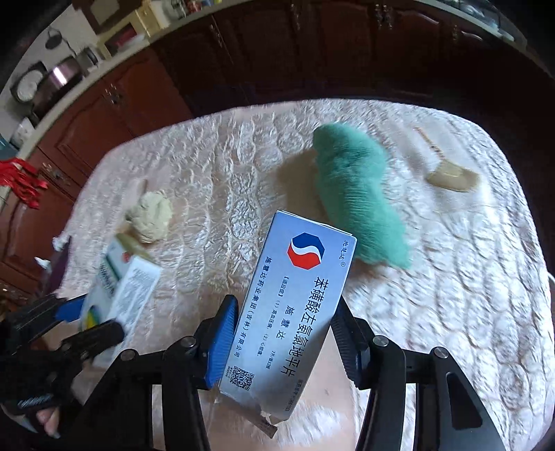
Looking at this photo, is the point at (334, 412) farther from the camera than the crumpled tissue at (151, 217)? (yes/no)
no
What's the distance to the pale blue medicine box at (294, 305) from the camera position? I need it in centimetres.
9.9 cm
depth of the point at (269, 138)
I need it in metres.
0.231 m
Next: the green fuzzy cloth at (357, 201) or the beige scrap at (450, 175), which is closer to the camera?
the green fuzzy cloth
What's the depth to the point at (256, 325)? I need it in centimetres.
9.8 cm
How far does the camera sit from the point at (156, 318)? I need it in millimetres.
168 mm
